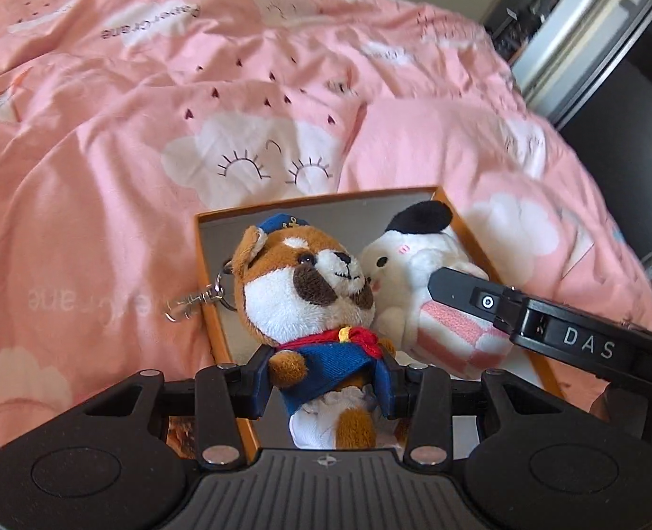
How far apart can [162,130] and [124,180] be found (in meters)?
0.075

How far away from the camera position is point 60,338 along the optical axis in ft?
0.688

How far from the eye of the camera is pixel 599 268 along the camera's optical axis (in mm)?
373

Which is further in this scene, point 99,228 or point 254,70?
point 254,70

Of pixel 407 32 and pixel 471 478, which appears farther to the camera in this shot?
pixel 407 32

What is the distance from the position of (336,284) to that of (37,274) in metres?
0.251

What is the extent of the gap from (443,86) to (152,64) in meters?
0.600

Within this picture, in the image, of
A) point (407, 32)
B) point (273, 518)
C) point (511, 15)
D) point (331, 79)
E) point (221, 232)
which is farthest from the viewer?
point (511, 15)

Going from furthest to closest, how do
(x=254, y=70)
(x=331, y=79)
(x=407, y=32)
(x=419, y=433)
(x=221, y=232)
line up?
(x=407, y=32) → (x=331, y=79) → (x=254, y=70) → (x=221, y=232) → (x=419, y=433)

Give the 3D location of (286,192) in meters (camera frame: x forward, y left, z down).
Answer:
(0.391, 0.044, -0.081)

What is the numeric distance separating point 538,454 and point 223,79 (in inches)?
20.86

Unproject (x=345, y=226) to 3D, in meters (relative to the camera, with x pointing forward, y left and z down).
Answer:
(0.293, -0.016, -0.032)

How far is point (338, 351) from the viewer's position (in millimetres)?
125

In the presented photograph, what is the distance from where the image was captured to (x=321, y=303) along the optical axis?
0.130 metres

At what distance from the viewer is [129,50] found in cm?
41.6

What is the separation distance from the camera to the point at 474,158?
417mm

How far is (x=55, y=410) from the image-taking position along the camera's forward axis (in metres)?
0.187

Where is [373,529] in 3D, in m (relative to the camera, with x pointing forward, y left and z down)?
(0.043, -0.007, 0.040)

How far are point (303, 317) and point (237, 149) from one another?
292 mm

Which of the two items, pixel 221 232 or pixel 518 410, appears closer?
pixel 518 410

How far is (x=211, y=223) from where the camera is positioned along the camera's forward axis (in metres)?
0.225

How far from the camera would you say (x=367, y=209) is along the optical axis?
0.969ft

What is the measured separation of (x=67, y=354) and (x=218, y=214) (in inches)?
6.29
